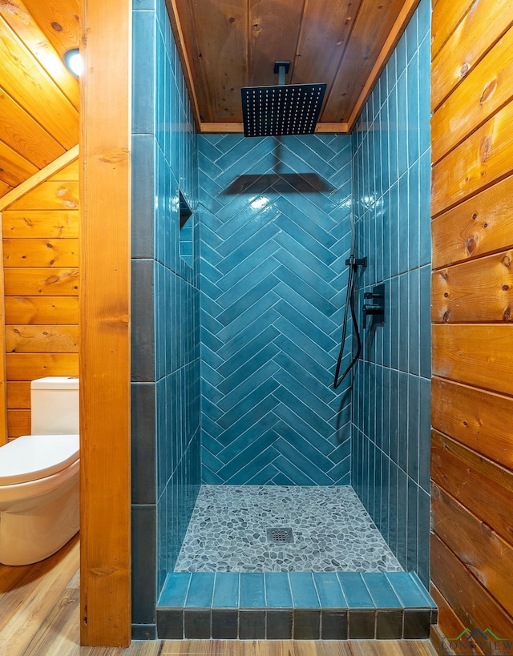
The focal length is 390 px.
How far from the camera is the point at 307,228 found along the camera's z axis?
2.43m

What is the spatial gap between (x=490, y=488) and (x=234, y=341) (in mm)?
1649

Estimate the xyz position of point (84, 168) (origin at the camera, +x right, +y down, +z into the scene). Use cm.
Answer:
(-55, -51, 125)

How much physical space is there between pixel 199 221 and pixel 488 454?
1.96m

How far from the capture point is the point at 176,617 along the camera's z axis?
129cm

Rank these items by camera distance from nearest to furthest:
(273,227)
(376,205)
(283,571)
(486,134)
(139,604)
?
1. (486,134)
2. (139,604)
3. (283,571)
4. (376,205)
5. (273,227)

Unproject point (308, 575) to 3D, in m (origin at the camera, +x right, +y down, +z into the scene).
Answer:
(0.20, 0.95, 1.49)

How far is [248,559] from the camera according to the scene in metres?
1.64

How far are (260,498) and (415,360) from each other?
1287mm

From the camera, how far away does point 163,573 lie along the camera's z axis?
1.40 meters

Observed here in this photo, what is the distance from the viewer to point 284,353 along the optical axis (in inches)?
96.0

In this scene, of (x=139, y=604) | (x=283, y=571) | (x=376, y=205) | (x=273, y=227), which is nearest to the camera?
(x=139, y=604)

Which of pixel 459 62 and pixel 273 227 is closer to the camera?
pixel 459 62

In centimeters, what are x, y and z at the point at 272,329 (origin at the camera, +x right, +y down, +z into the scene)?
(10, 1, 244)

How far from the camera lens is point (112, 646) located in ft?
4.10

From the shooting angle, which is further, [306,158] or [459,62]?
[306,158]

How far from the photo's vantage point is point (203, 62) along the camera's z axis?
189 centimetres

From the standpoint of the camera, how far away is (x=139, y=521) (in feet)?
4.20

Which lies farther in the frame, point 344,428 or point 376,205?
point 344,428

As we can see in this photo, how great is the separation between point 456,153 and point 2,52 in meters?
1.79

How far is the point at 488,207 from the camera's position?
1039 mm

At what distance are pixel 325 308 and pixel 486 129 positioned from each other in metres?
1.47

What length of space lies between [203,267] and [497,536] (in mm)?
1967
